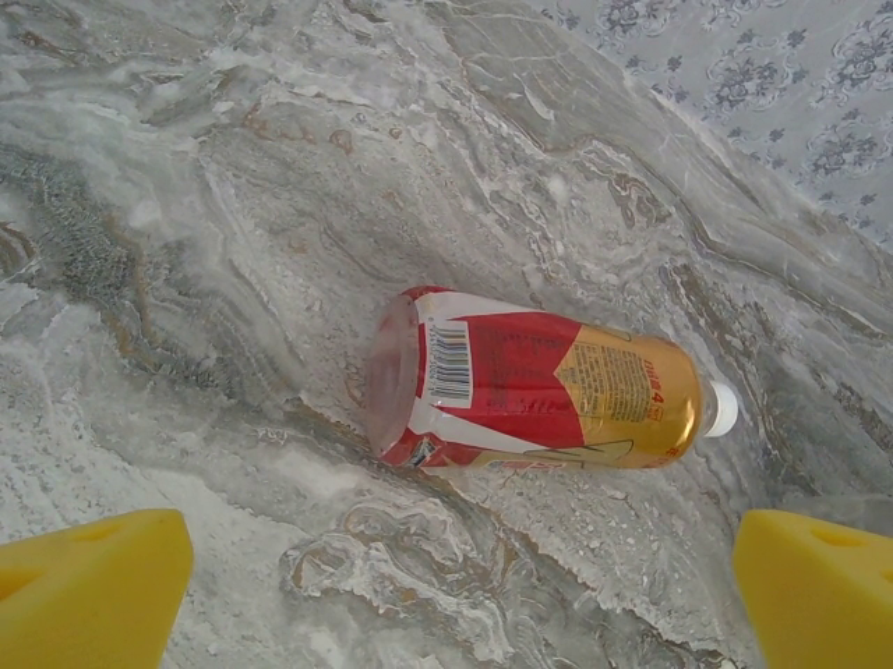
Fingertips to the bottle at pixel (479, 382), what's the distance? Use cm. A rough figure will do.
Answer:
10 centimeters, roughly.
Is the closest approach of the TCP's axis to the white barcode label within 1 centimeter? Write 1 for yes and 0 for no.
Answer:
0
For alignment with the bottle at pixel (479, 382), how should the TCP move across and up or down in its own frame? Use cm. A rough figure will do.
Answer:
You'd move 1 centimeter right and 3 centimeters down.
